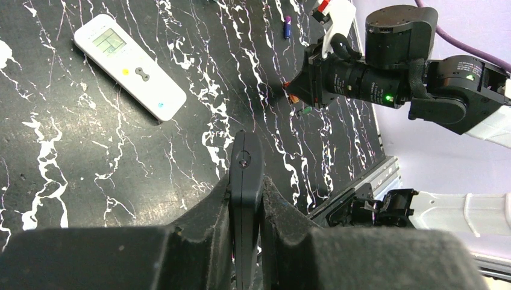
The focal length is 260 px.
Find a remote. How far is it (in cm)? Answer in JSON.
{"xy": [105, 42], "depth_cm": 28.3}
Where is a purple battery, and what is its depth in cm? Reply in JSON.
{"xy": [288, 17], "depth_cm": 50.9}
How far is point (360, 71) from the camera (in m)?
0.352
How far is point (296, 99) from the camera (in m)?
0.510
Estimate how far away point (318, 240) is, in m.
0.033
